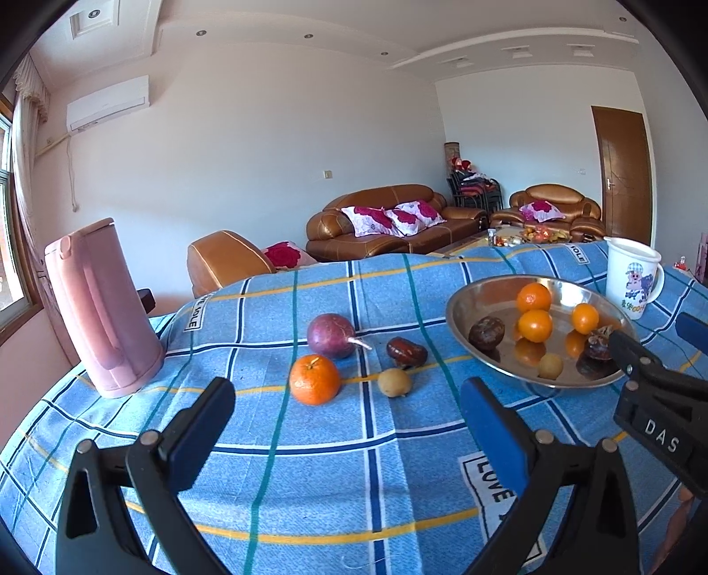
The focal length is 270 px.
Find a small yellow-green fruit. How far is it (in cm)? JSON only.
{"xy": [394, 382], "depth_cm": 22.3}
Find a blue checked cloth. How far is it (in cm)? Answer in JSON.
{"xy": [309, 486], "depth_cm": 15.4}
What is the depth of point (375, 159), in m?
3.028
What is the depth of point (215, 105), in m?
1.805
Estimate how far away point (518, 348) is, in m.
0.245
